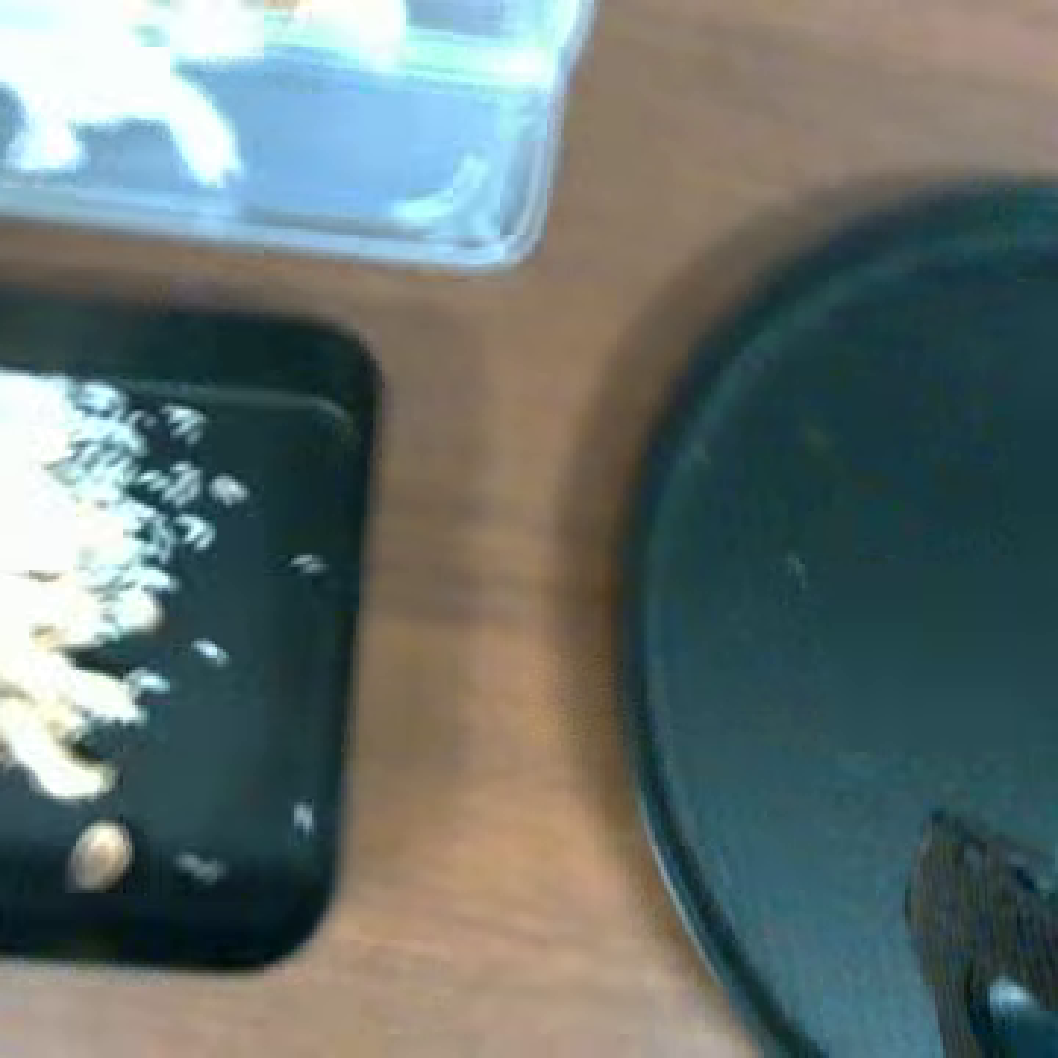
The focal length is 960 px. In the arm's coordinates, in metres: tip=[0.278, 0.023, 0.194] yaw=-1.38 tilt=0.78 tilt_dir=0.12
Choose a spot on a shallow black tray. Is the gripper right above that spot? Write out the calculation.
Shallow black tray: at (263, 442)
Going straight down, the gripper lands at: (406, 862)
Gap right in the image ≈ -0.052 m
Gap up in the image ≈ 0.135 m
Image right, in the arm's axes = (cos(yaw), sin(yaw)) = (cos(-1.38), sin(-1.38)) = (0.190, -0.982)
Image up, in the arm's axes = (-sin(yaw), cos(yaw)) = (0.982, 0.190)
Move = gap right * image right + gap up * image up = -0.052 * (0.190, -0.982) + 0.135 * (0.982, 0.190) = (0.123, 0.077) m
New position = tip + move = (0.278, 0.023) + (0.123, 0.077) = (0.401, 0.100) m
Distance to move = sqrt(0.123^2 + 0.077^2) = 0.145 m
Lined up (within 0.02 m)? 0.145 >= 0.02, so no
